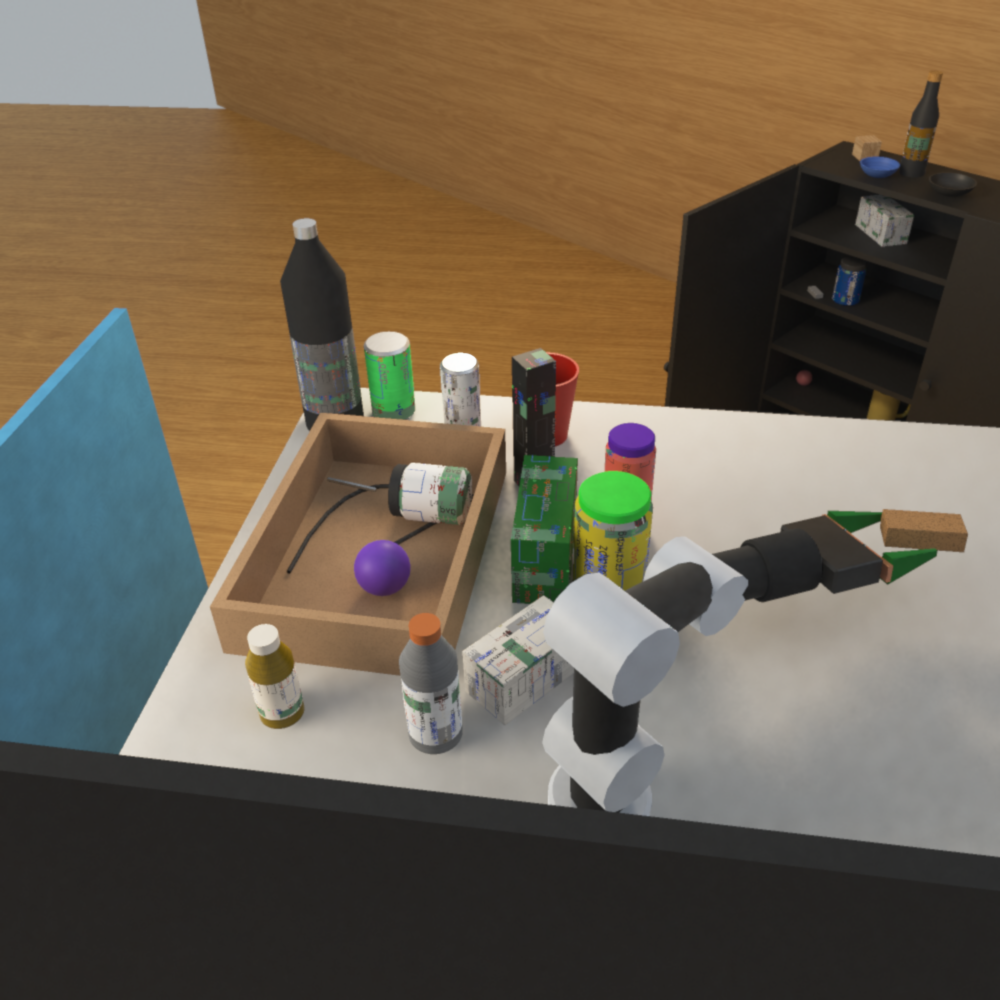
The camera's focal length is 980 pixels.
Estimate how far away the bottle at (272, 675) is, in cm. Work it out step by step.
Physical span ≈ 4.5 cm
Opposite edges: (250, 682), (295, 670)
Span in the image = √((295 − 250)² + (682 − 670)²) = 47 px
Distance = focal length × physical span / span in the image = 980 × 4.5 / 47 = 93.8 cm
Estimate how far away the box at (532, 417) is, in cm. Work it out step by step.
Physical span ≈ 5.3 cm
Opposite edges: (513, 417), (554, 417)
Span in the image = 554 − 513 = 41 px
Distance = focal length × physical span / span in the image = 980 × 5.3 / 41 = 126.7 cm
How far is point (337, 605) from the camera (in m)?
1.17
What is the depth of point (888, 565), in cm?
104.4
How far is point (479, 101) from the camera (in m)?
4.09
